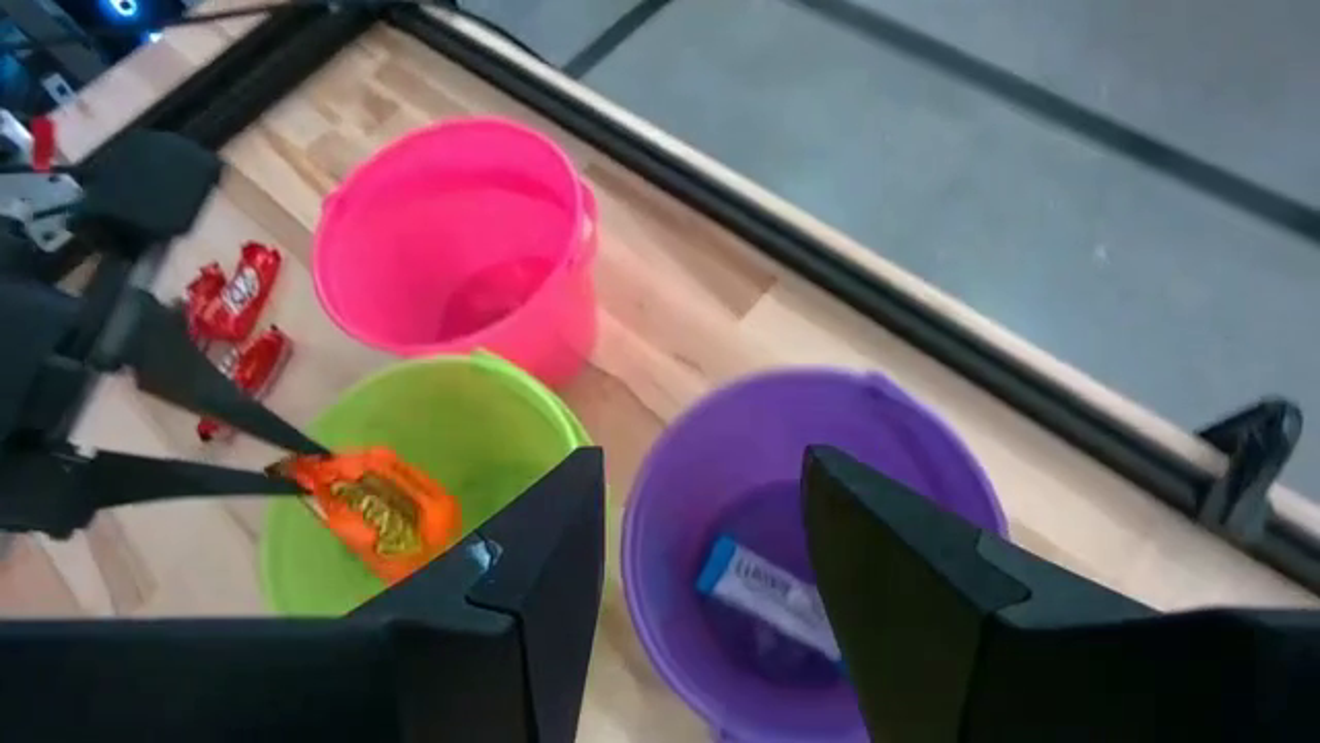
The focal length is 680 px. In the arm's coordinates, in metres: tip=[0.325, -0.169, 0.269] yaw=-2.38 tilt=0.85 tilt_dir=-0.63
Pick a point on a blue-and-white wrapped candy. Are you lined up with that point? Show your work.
Blue-and-white wrapped candy: at (762, 583)
Spot straight below the gripper: (775, 637)
Gap right in the picture ~ -0.005 m
Gap up in the picture ~ 0.025 m
Picture right, in the arm's axes = (cos(yaw), sin(yaw)) = (cos(-2.38), sin(-2.38)) = (-0.724, -0.690)
Picture up, in the arm's axes = (-sin(yaw), cos(yaw)) = (0.690, -0.724)
Move = gap right * picture right + gap up * picture up = -0.005 * (-0.724, -0.690) + 0.025 * (0.690, -0.724) = (0.021, -0.015) m
Goal = tip + move = (0.325, -0.169) + (0.021, -0.015) = (0.346, -0.184) m
Distance to move = sqrt(0.021**2 + (-0.015)**2) = 0.026 m
Lined up (within 0.02 m)? 0.026 >= 0.02, so no
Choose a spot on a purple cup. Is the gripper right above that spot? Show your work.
Purple cup: at (753, 444)
Spot straight below the gripper: (775, 637)
Gap right in the picture ~ -0.003 m
Gap up in the picture ~ 0.086 m
Picture right, in the arm's axes = (cos(yaw), sin(yaw)) = (cos(-2.38), sin(-2.38)) = (-0.724, -0.690)
Picture up, in the arm's axes = (-sin(yaw), cos(yaw)) = (0.690, -0.724)
Move = gap right * picture right + gap up * picture up = -0.003 * (-0.724, -0.690) + 0.086 * (0.690, -0.724) = (0.062, -0.060) m
Goal = tip + move = (0.325, -0.169) + (0.062, -0.060) = (0.387, -0.229) m
Distance to move = sqrt(0.062**2 + (-0.060)**2) = 0.086 m
Lined up (within 0.02 m)? 0.086 >= 0.02, so no
